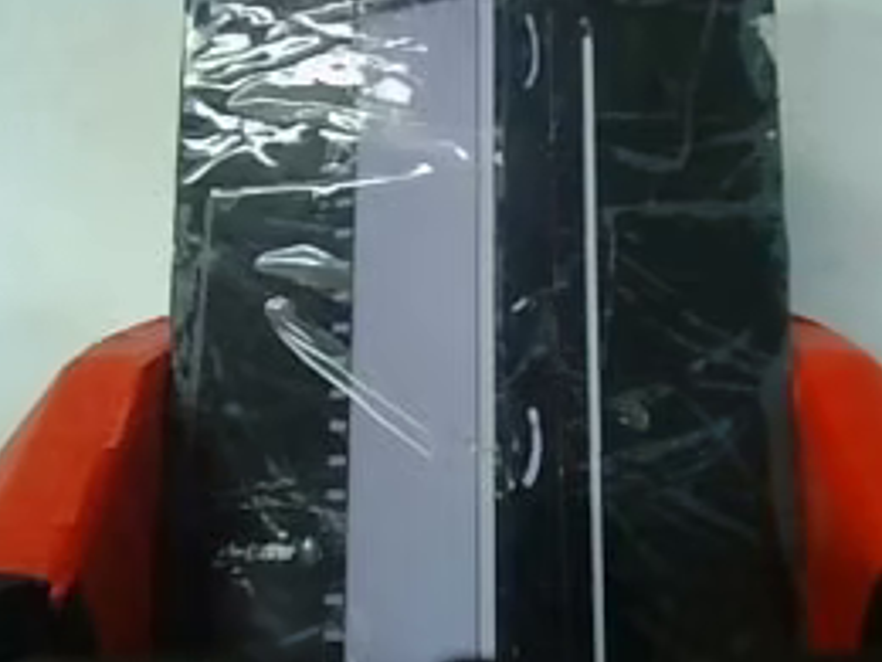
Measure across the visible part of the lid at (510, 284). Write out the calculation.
Real span ≈ 6.2 cm
Edge pixels: (174, 289), (784, 281)
Span in pixels = sqrt((784 - 174)^2 + (289 - 281)^2) = 610 px
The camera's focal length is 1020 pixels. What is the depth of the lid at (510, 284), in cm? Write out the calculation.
Distance = focal length * real span / span in pixels = 1020 * 6.2 / 610 = 10.4 cm
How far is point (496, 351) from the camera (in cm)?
10.2
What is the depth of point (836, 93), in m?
0.146
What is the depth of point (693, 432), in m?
0.099
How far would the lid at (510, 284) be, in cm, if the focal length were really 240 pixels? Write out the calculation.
Distance = focal length * real span / span in pixels = 240 * 6.2 / 610 = 2.4 cm
